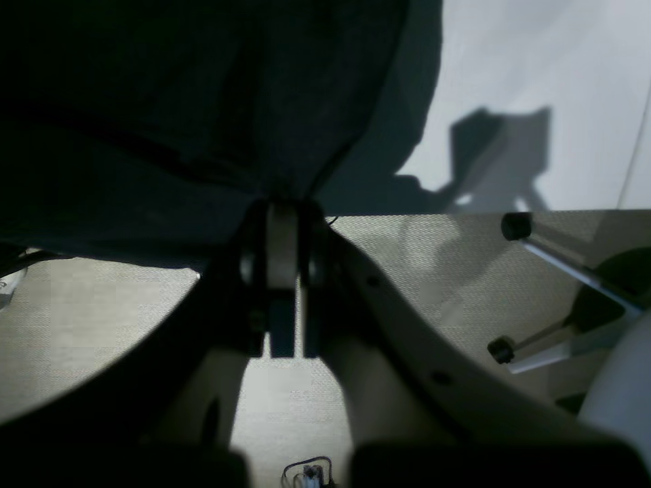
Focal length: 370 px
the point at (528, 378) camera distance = 108 cm.
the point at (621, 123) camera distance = 19 cm.
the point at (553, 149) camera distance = 20 cm.
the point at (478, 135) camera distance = 19 cm.
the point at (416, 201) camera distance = 20 cm.
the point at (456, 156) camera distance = 19 cm.
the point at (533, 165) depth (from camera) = 20 cm.
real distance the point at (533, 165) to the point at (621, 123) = 4 cm.
